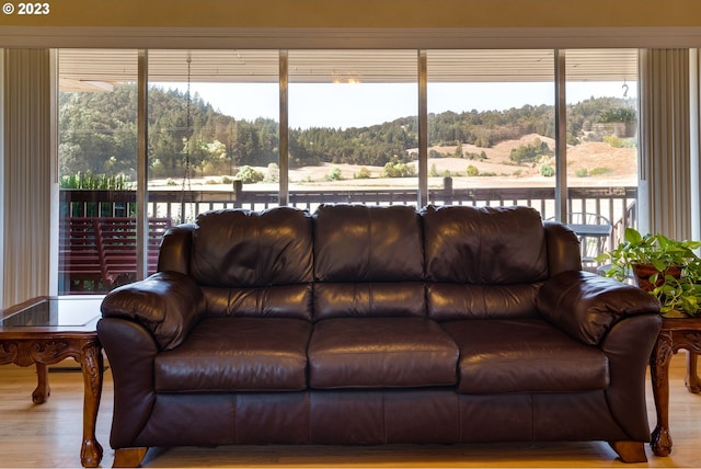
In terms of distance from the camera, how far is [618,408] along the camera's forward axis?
235cm

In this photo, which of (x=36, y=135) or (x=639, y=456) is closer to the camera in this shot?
(x=639, y=456)

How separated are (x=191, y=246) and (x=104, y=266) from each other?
125 cm

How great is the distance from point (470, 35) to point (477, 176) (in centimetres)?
96

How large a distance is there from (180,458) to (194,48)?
2.67 metres

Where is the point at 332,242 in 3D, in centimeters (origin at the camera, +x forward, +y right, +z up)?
(307, -10, -4)

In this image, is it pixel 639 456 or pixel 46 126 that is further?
pixel 46 126

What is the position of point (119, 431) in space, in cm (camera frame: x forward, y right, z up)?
(232, -95, -81)

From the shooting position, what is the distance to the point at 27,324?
252cm

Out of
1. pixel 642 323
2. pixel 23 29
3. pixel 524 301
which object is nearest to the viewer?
pixel 642 323

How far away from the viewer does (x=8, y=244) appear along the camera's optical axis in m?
3.79

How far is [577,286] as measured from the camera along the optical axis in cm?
268

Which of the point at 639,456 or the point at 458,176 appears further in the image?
the point at 458,176

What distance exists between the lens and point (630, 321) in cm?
233

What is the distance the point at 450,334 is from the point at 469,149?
179 centimetres

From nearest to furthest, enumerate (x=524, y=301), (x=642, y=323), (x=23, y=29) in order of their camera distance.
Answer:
1. (x=642, y=323)
2. (x=524, y=301)
3. (x=23, y=29)

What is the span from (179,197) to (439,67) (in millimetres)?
2042

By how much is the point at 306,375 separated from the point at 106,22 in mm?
2857

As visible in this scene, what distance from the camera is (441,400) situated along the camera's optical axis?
2369 millimetres

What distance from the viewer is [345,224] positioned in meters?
3.11

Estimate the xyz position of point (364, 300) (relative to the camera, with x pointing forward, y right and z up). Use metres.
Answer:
(2.99, 0.07, -0.35)

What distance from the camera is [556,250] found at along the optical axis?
3.07 metres

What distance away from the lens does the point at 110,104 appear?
3912mm
